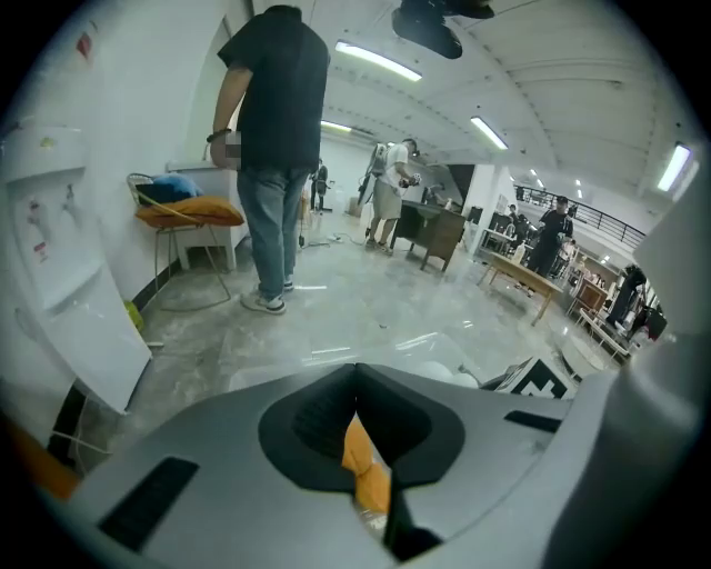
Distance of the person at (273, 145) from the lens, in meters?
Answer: 0.52 meters
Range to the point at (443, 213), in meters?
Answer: 1.75 meters
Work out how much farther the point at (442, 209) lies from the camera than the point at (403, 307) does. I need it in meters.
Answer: 0.50 meters
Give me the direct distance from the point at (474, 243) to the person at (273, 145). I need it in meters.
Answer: 5.41 meters
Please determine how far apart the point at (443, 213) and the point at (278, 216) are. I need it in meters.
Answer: 1.81 meters
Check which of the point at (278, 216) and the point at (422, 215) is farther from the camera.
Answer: the point at (422, 215)
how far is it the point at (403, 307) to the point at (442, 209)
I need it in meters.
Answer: 1.31 meters
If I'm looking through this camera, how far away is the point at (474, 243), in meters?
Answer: 4.28 meters
